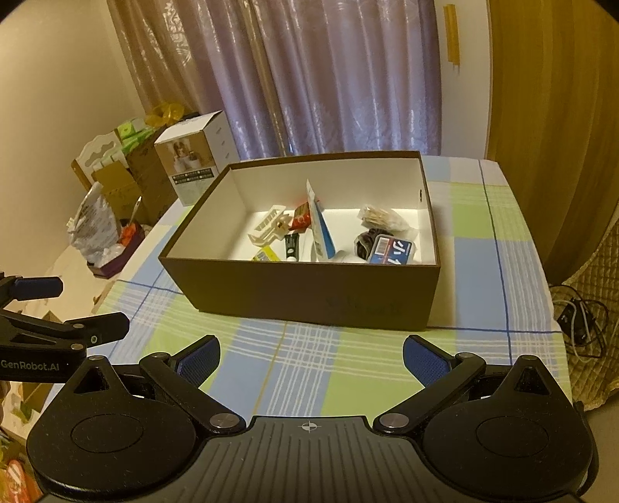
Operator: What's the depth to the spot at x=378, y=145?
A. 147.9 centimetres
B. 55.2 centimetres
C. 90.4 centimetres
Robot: A.
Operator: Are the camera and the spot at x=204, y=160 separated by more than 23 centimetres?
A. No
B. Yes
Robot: B.
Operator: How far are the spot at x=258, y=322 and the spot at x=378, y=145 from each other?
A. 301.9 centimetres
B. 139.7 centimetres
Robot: B.
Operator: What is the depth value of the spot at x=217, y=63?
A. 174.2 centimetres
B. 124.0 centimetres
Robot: B.
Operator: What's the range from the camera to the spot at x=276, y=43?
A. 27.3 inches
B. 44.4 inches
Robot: B.
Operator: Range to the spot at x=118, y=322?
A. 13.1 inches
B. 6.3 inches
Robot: B.
